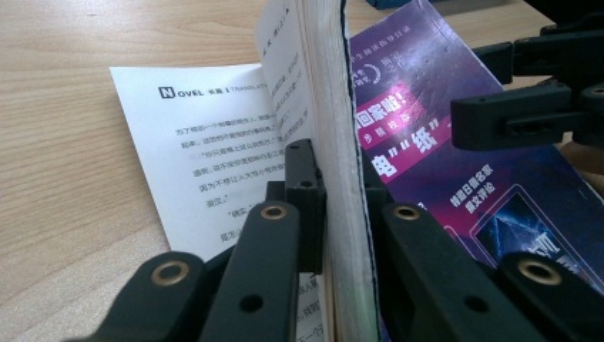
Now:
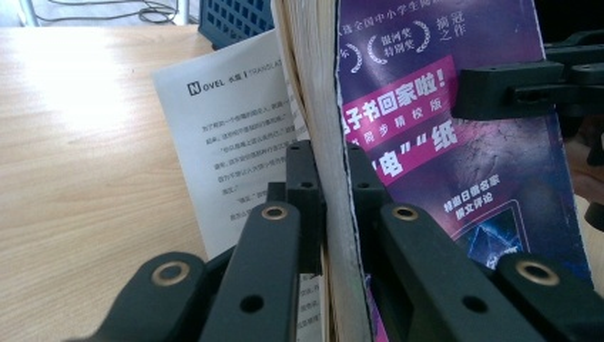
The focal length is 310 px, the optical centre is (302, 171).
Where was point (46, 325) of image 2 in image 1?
[1, 214]
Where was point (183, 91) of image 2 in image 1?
moved
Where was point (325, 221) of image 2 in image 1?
on the gripper
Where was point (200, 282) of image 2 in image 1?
on the gripper
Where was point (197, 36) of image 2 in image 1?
out of view
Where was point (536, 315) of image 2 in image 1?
on the gripper
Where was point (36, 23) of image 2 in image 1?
out of view
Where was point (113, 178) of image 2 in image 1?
[108, 31]
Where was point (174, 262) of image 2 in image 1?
on the gripper
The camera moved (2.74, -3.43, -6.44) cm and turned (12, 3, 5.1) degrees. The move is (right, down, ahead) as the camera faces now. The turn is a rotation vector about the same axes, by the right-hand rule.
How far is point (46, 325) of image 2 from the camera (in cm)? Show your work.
Same point in image 1: (1, 214)
Lens distortion: small
Corrected for the turn = (1, 214) rotated by (-12, -3, -5.1) degrees = (-45, 319)
Parallax in x = -45 − 46 = -91 px
Pixels from centre = -45 − 302 = -347 px
Depth = (focal length × move right − pixels from centre × move ahead) ÷ parallax = (310 × 2.74 − (-347) × (-6.44)) ÷ (-91) = (849.4 − 2234.68) ÷ (-91) = -1385.28 ÷ (-91) = 15.2 cm
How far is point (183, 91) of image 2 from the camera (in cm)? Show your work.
Same point in image 1: it moved, so can't triangulate
Estimated depth ≈ 13.7 cm
